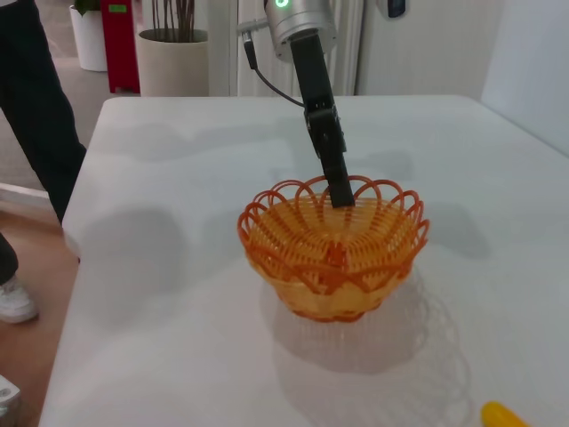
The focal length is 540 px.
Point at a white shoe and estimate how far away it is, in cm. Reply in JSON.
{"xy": [16, 300], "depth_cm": 150.6}
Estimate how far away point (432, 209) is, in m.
0.540
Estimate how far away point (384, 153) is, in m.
0.669
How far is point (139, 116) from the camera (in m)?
0.756
